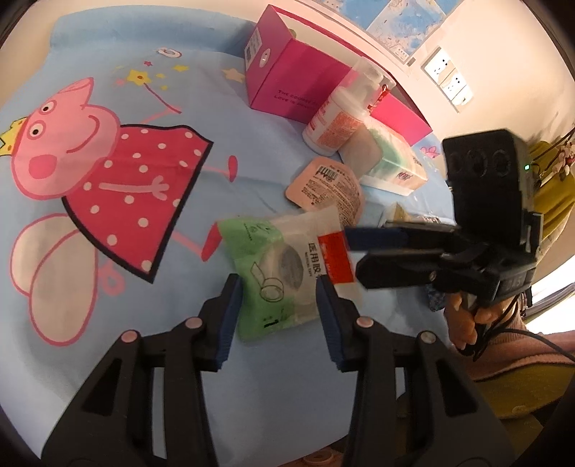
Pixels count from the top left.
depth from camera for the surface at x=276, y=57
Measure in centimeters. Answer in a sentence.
The surface at x=276, y=57 lies at roughly 16.5 cm from the camera.
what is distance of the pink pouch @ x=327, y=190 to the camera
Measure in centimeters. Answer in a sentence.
The range from the camera to the pink pouch @ x=327, y=190 is 18.6 cm.
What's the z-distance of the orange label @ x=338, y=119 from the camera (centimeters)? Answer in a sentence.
The distance from the camera to the orange label @ x=338, y=119 comes out to 19.4 cm.
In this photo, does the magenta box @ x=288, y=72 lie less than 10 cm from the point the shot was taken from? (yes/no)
No
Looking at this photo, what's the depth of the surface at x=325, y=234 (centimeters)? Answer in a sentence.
The surface at x=325, y=234 has a depth from the camera of 13.6 cm.
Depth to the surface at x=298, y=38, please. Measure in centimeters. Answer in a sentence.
The distance from the camera to the surface at x=298, y=38 comes out to 26.5 cm.
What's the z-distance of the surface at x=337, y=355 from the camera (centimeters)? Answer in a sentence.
The surface at x=337, y=355 lies at roughly 6.9 cm from the camera.
